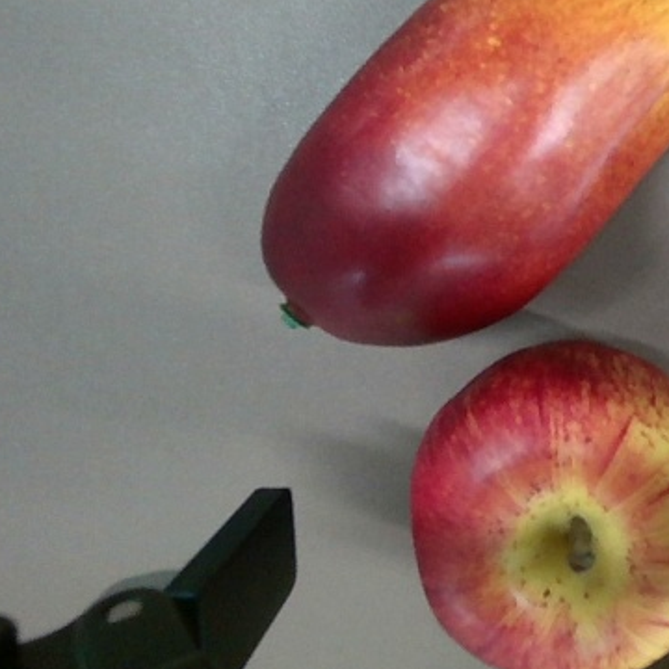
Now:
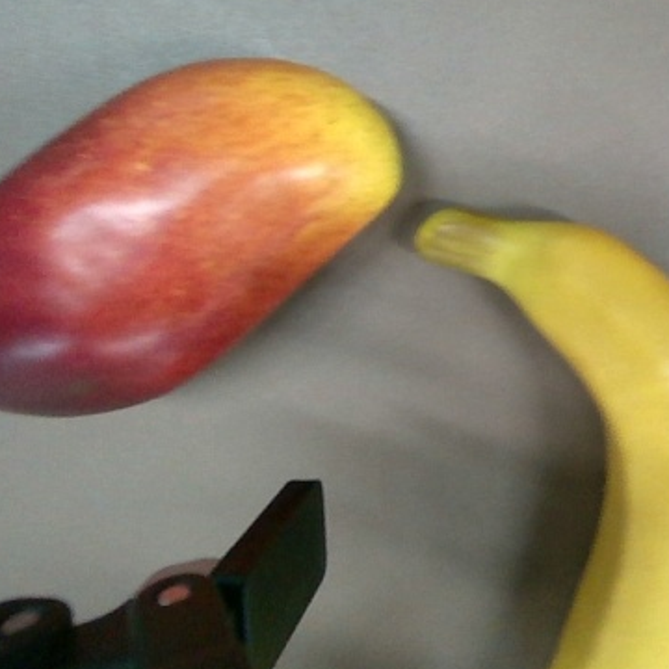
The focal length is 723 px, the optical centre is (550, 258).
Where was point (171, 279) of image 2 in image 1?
[532, 165]
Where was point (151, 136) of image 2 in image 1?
[497, 9]
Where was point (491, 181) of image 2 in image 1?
out of view
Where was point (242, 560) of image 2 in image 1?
on the gripper
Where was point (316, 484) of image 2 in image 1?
on the gripper
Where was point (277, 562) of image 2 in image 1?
on the gripper
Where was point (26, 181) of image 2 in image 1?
[373, 78]
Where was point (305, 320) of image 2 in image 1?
[621, 239]
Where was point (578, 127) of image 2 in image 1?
out of view
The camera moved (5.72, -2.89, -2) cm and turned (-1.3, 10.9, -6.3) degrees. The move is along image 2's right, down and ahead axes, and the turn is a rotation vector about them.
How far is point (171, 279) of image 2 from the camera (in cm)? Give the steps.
In image 1: (532, 165)
Lens distortion: small
Corrected for the turn = (532, 165) rotated by (1.3, -10.9, 6.3) degrees = (404, 137)
Shift in x = 404 - 171 = 233 px
Pixels from centre = 404 - 550 = -146 px
Depth = (focal length * move right - pixels from centre * move ahead) / shift = (723 * 5.72 - (-146) * (-2)) / 233 = (4135.56 - 292) / 233 = 3843.56 / 233 = 16.5 cm
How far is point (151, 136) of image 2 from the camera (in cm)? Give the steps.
In image 1: (497, 9)
Lens distortion: small
Corrected for the turn = (497, 9) rotated by (1.3, -10.9, 6.3) degrees = (384, -29)
Shift in x = 384 - 151 = 233 px
Pixels from centre = 384 - 550 = -166 px
Depth = (focal length * move right - pixels from centre * move ahead) / shift = (723 * 5.72 - (-166) * (-2)) / 233 = (4135.56 - 332) / 233 = 3803.56 / 233 = 16.3 cm
